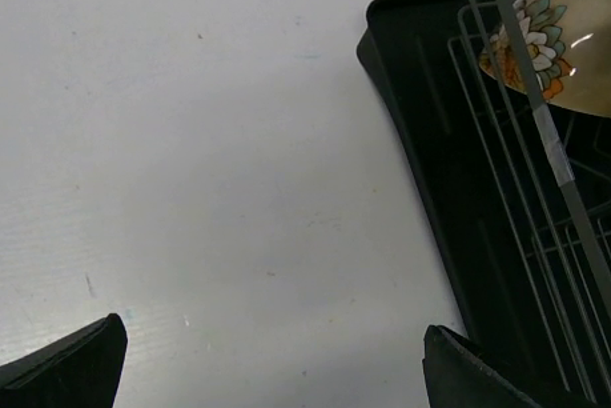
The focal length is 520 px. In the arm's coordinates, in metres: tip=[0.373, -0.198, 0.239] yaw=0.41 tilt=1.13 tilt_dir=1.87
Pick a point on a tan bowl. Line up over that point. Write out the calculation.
Tan bowl: at (578, 22)
Spot straight below the gripper: (215, 369)
Gap right in the image ~ 0.188 m
Gap up in the image ~ 0.193 m
Image right, in the arm's axes = (cos(yaw), sin(yaw)) = (cos(0.41), sin(0.41)) = (0.917, 0.399)
Image up, in the arm's axes = (-sin(yaw), cos(yaw)) = (-0.399, 0.917)
Move = gap right * image right + gap up * image up = 0.188 * (0.917, 0.399) + 0.193 * (-0.399, 0.917) = (0.095, 0.252) m
New position = tip + move = (0.373, -0.198) + (0.095, 0.252) = (0.468, 0.054) m
Length of the move = sqrt(0.095**2 + 0.252**2) = 0.269 m
Lined up before moving (within 0.02 m)? 0.269 >= 0.02, so no
